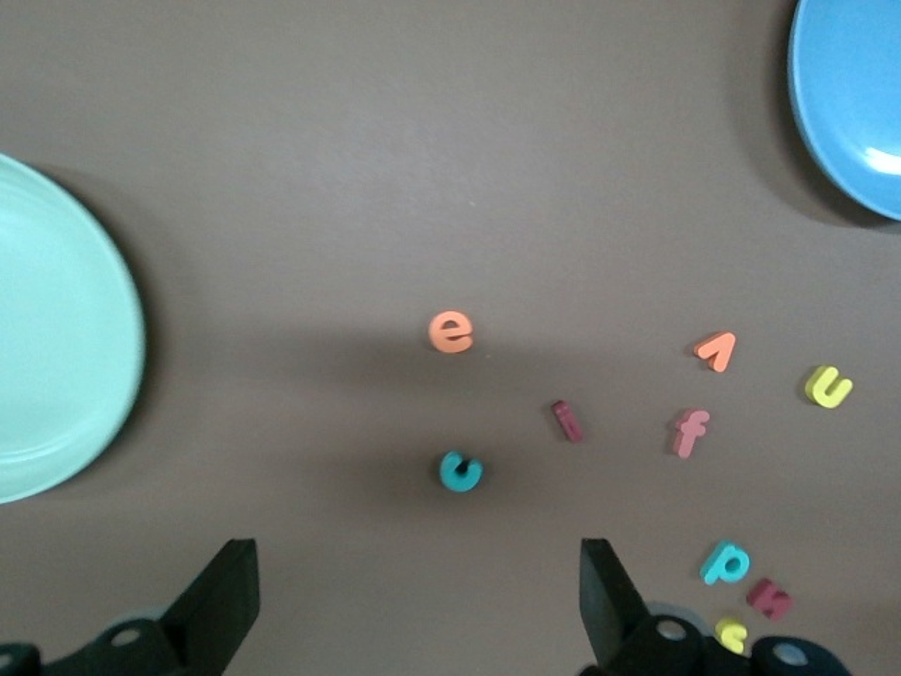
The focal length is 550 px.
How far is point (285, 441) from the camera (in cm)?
33.7
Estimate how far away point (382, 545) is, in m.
0.352
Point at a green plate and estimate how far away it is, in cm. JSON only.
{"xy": [71, 306], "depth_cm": 30.7}
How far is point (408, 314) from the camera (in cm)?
33.2
